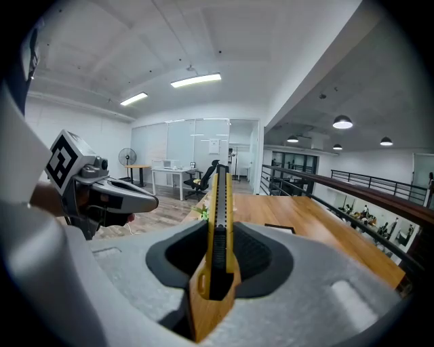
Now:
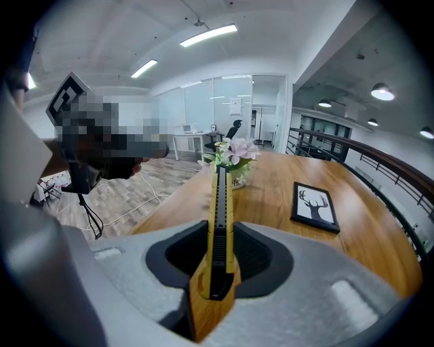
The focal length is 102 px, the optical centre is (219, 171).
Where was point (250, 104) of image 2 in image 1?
[227, 143]
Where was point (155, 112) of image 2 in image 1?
[137, 143]
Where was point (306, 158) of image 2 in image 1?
[276, 197]
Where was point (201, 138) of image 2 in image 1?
[181, 175]
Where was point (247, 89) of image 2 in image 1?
[225, 129]
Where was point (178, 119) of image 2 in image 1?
[158, 153]
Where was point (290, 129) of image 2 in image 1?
[263, 165]
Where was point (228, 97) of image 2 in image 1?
[208, 137]
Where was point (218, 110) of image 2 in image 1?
[198, 149]
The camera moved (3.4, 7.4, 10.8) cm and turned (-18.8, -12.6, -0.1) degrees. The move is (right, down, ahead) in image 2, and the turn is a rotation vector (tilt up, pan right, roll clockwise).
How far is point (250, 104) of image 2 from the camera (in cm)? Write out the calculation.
Match in image 1: (227, 143)
Lens distortion: too large to triangulate
Depth by eye ≈ 247.4 cm
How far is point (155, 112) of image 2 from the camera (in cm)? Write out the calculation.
Match in image 1: (137, 143)
Lens distortion: too large to triangulate
Depth by eye ≈ 366.3 cm
